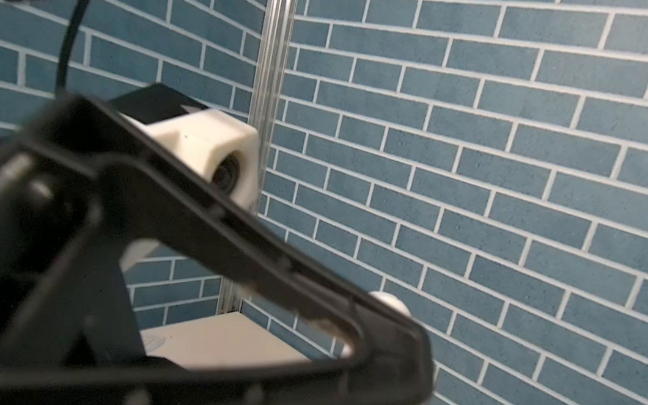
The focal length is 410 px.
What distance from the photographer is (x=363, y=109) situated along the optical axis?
2.205 ft

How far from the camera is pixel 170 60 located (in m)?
0.668

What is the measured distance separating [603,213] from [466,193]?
0.548 feet

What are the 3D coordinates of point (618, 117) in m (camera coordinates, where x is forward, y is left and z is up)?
(0.441, -0.329, 0.088)

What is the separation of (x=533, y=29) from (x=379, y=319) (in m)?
0.541

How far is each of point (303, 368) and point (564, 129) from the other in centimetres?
51.3

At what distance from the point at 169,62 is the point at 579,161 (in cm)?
57.3

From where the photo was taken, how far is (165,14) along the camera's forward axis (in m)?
0.651

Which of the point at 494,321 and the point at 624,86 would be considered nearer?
the point at 624,86

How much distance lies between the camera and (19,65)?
1.783 feet

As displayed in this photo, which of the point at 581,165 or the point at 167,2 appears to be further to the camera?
the point at 167,2

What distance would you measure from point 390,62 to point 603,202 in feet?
1.150

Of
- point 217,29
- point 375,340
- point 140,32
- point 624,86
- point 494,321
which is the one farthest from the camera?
point 217,29

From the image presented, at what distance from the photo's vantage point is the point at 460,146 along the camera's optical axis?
1.844 ft

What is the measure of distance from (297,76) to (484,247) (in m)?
0.431

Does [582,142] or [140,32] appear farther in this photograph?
[140,32]

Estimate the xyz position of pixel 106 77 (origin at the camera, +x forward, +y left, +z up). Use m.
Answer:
(0.611, 0.278, 0.145)

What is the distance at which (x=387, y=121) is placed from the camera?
641 mm

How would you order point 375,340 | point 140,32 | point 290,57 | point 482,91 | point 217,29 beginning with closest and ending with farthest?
point 375,340 → point 482,91 → point 140,32 → point 217,29 → point 290,57

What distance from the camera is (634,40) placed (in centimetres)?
43.8

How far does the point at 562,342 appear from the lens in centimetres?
45.5

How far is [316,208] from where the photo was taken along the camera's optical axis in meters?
0.724

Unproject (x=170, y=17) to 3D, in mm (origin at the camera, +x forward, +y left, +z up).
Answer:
(656, 208, 235)
